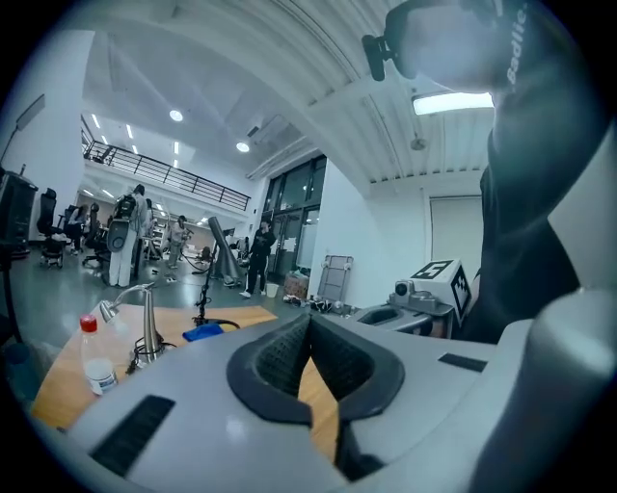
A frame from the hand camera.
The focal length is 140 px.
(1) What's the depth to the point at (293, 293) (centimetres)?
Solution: ~337.1 cm.
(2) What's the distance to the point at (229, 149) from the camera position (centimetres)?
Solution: ~442.4 cm.
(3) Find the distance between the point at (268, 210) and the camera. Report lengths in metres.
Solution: ~5.374 m.
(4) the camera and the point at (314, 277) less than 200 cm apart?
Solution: No.
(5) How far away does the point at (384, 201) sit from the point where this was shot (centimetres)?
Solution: ~254.1 cm.
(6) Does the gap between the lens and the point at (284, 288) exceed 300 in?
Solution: No.
